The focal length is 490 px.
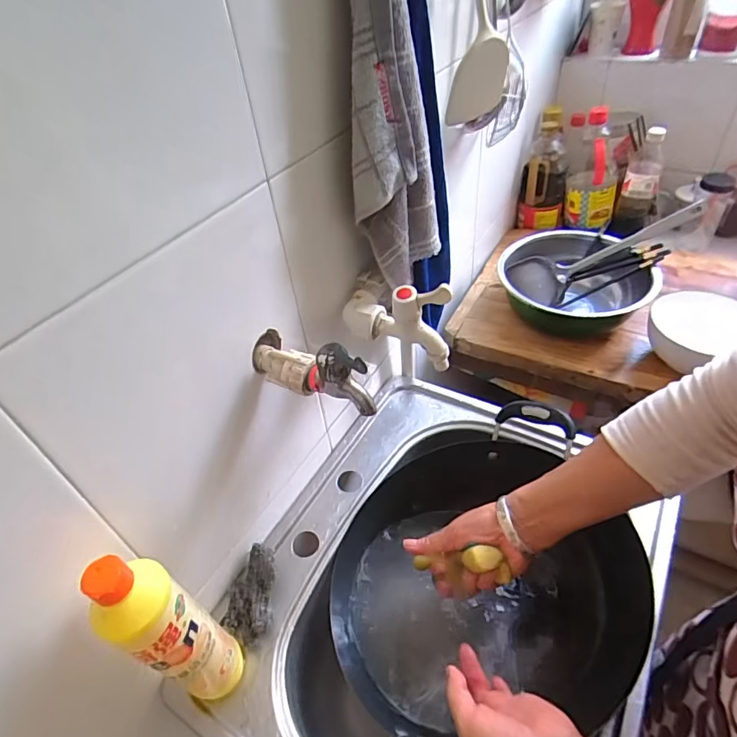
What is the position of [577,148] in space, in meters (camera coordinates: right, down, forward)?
(0.437, -0.460, 1.017)

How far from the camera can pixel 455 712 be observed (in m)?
0.376

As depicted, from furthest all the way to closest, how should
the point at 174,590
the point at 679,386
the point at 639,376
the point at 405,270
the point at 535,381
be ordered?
the point at 535,381 > the point at 639,376 > the point at 405,270 > the point at 679,386 > the point at 174,590

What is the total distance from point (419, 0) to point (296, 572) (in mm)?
588

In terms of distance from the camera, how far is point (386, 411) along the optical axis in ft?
2.324

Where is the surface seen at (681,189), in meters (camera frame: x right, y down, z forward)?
(0.679, -0.388, 1.052)

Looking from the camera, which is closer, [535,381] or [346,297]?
[346,297]

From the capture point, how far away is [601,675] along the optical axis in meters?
0.467

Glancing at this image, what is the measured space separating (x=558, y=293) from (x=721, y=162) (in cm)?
49.2

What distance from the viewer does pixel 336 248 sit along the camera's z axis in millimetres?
538

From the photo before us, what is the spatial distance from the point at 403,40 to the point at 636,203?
831mm

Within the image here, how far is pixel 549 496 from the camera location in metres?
0.466

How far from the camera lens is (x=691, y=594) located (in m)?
1.209

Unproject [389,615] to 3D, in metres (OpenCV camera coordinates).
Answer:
(0.023, 0.282, 0.552)

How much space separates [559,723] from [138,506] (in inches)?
14.08

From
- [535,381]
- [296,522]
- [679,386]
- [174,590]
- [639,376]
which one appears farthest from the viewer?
[535,381]

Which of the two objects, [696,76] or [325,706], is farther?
[696,76]

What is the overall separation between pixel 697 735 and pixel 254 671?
16.20 inches

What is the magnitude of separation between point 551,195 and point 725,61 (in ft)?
1.246

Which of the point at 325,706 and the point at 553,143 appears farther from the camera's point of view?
the point at 553,143

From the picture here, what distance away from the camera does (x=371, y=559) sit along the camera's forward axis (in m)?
0.596

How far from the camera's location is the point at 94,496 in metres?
0.348

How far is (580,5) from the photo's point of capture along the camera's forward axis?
1036 mm
